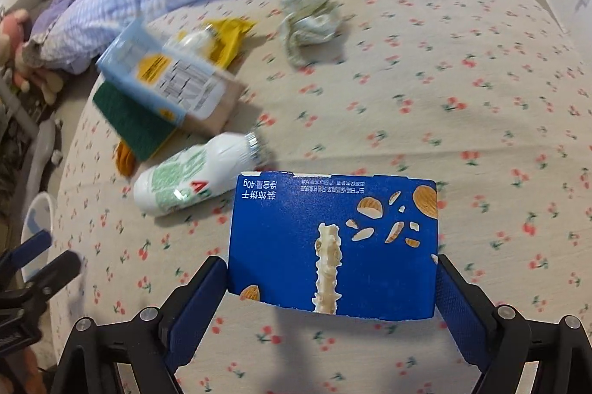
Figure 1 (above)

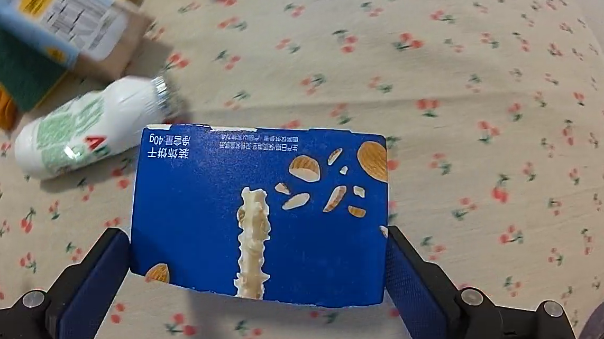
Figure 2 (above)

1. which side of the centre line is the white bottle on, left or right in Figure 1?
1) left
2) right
1) left
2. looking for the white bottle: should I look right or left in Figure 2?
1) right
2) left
2) left
